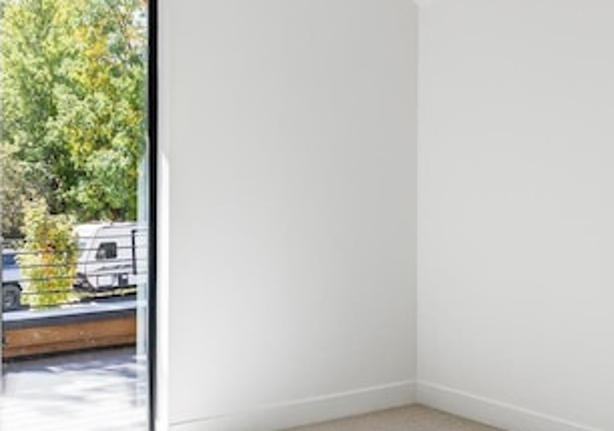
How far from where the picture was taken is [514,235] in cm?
461

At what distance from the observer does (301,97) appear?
4603 millimetres

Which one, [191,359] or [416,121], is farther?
[416,121]

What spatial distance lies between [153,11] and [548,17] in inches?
73.4

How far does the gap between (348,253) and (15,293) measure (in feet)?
5.84

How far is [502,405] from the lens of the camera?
4.66m

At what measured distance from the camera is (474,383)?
4.83m

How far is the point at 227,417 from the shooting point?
434cm

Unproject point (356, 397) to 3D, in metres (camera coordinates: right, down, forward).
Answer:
(0.25, 0.96, 4.84)

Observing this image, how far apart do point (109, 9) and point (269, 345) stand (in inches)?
70.7

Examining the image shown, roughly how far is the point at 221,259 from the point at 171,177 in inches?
18.9

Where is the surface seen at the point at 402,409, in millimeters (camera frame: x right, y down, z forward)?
(505, 1046, 4974)

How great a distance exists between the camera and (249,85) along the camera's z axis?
4.40 metres

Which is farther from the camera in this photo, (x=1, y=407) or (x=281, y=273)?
(x=281, y=273)

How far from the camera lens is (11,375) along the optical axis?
3867 mm

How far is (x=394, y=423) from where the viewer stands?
4.69 metres

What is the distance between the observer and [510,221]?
15.2 ft

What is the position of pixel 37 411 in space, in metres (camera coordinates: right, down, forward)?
(-1.20, 0.88, 3.97)

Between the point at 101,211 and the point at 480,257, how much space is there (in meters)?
1.97

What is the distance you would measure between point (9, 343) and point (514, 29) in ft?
9.28

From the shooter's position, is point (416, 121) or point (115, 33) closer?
point (115, 33)
